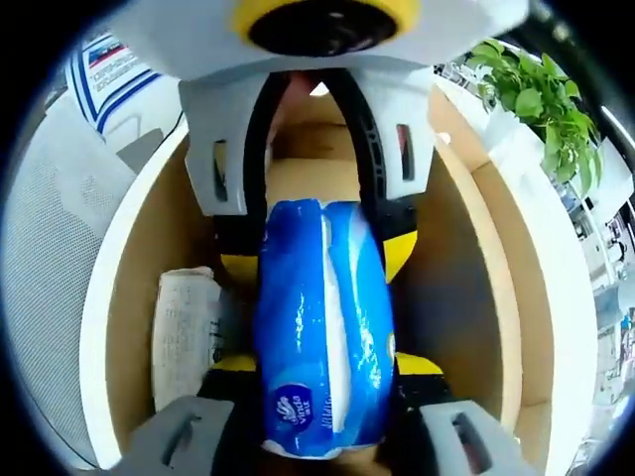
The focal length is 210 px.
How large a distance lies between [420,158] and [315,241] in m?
0.061

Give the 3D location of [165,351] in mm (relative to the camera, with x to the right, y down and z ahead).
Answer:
(-68, 40, 62)

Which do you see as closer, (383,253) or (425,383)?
(425,383)

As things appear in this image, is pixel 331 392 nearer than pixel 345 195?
Yes

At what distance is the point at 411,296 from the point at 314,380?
0.085 metres

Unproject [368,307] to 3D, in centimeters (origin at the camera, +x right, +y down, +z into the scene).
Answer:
(1.8, 2.2, 8.7)

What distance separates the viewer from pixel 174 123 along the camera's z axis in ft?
0.773

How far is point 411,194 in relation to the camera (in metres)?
0.088

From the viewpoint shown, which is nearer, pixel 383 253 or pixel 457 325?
pixel 457 325

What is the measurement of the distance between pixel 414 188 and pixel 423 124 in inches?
1.20

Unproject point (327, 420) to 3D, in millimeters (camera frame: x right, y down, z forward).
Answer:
(0, 62, 61)

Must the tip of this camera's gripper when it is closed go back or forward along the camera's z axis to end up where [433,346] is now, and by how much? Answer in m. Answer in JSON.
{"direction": "back", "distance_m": 0.031}

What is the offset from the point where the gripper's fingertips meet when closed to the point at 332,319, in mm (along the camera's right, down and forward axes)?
(-9, -30, -46)

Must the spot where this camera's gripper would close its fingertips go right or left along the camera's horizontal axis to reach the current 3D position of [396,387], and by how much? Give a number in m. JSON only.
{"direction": "right", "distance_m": 0.017}

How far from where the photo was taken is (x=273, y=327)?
8.0 centimetres

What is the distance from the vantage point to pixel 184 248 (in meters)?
0.105

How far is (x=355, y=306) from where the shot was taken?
0.085 m

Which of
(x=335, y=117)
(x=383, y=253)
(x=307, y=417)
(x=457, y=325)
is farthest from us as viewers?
(x=335, y=117)

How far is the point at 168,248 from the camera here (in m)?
0.088

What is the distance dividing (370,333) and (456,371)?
51 mm

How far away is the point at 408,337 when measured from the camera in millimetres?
120

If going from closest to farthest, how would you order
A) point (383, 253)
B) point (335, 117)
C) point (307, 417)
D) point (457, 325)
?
point (307, 417) → point (457, 325) → point (383, 253) → point (335, 117)

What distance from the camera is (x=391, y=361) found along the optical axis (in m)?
0.080

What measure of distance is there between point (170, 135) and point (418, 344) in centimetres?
40.4

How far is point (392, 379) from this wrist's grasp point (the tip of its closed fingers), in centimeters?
5.4

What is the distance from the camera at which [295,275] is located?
0.089 meters

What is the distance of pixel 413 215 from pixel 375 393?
8.3cm
